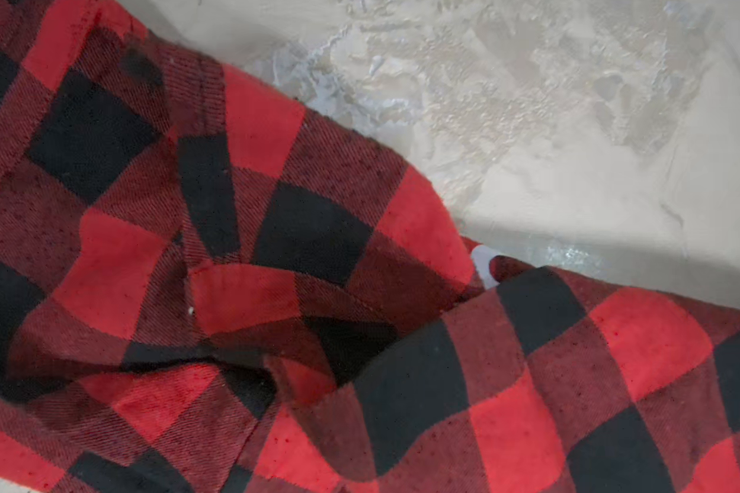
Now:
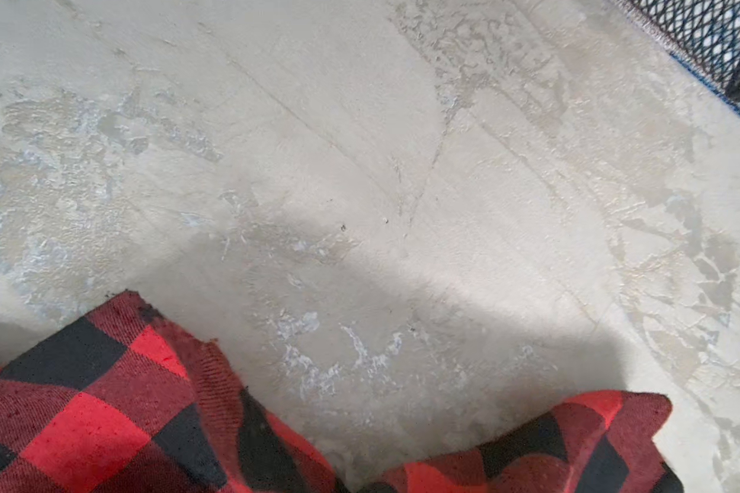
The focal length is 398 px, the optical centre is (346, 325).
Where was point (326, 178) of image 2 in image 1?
out of view
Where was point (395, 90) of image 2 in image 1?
out of view
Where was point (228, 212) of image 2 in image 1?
out of view
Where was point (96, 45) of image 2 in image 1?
out of view
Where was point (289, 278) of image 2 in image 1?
out of view
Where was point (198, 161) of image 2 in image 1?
out of view
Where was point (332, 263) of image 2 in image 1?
out of view
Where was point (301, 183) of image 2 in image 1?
out of view
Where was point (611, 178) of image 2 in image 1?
out of view
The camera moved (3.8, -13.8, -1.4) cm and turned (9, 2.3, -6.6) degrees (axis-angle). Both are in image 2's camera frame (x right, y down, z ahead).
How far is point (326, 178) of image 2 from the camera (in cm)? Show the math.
Same point in image 1: out of view, so can't triangulate
Depth ≈ 22.0 cm
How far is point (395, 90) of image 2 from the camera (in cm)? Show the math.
Same point in image 1: out of view, so can't triangulate
Depth ≈ 23.0 cm
